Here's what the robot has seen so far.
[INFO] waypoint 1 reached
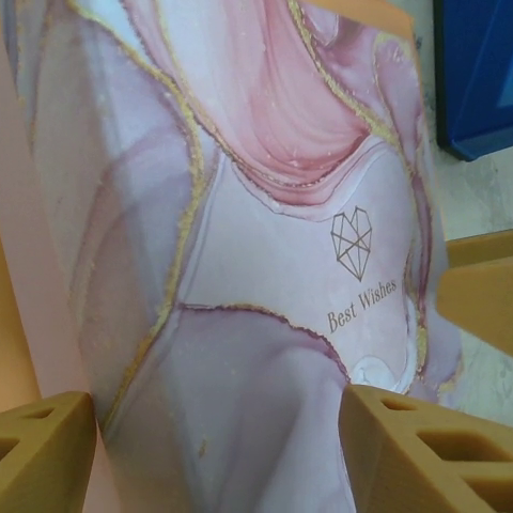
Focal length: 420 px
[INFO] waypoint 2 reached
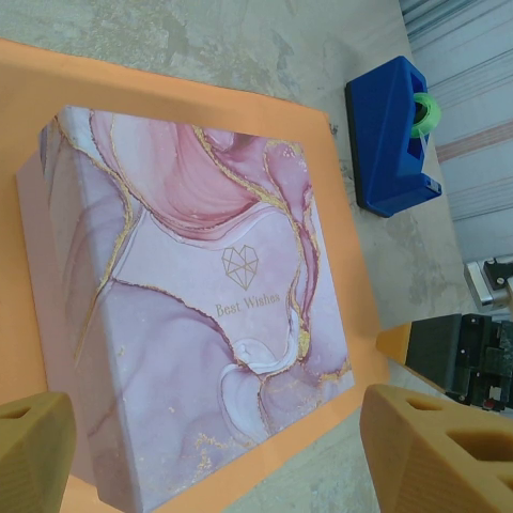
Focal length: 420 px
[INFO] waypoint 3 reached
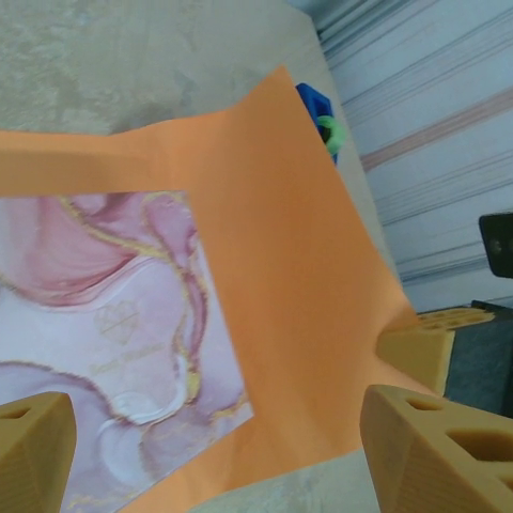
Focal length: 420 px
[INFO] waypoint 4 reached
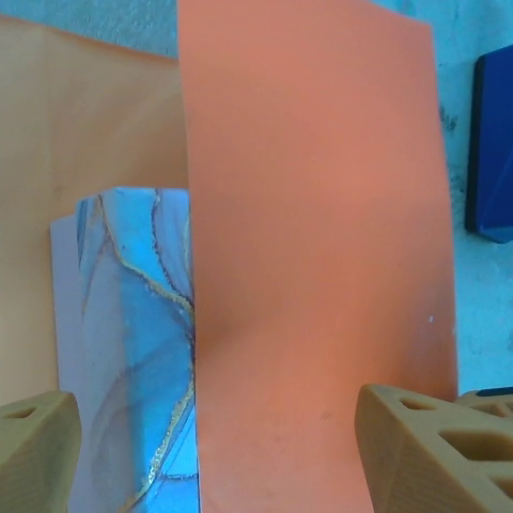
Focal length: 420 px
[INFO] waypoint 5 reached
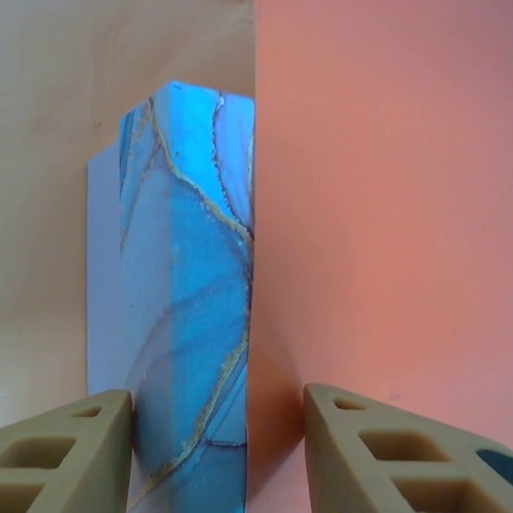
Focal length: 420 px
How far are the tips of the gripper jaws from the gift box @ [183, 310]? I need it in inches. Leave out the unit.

1.2

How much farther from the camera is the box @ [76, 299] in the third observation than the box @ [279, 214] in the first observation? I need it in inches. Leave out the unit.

3.9

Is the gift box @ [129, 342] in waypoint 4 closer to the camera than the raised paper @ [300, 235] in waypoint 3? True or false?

True

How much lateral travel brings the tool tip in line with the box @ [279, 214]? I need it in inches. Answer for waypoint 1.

0.6 right

